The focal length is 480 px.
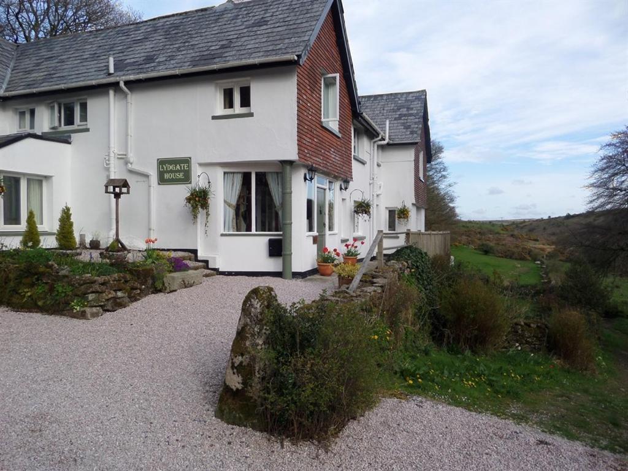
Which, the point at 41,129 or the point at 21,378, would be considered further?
the point at 41,129

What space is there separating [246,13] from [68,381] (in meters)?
10.9

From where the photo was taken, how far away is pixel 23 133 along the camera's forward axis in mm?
13445

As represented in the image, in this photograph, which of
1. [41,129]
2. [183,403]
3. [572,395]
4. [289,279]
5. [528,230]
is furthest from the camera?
[528,230]

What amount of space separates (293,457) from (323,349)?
0.93m

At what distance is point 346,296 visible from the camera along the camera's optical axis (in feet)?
24.7

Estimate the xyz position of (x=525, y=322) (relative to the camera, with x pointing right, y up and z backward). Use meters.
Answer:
(5.33, -2.20, -12.16)

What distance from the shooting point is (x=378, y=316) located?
767 centimetres

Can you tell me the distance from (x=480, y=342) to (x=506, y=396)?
10.5 ft

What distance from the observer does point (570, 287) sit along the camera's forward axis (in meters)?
16.6

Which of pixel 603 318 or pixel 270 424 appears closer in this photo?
pixel 270 424

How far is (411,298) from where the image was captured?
355 inches

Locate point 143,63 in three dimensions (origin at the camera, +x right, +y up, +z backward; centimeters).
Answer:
(-449, 452, -1270)

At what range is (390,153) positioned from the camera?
23.2 meters

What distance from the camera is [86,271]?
8.13 metres

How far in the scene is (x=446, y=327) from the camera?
10602 millimetres

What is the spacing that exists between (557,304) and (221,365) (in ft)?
41.8

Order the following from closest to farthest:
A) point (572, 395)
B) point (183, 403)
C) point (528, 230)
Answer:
1. point (183, 403)
2. point (572, 395)
3. point (528, 230)

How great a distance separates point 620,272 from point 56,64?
19.2 m

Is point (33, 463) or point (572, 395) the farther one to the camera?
point (572, 395)

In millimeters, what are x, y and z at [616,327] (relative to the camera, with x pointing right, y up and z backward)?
(10472, -3193, -16719)

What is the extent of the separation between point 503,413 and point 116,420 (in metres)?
4.53

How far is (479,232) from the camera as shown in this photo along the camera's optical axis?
4972 cm
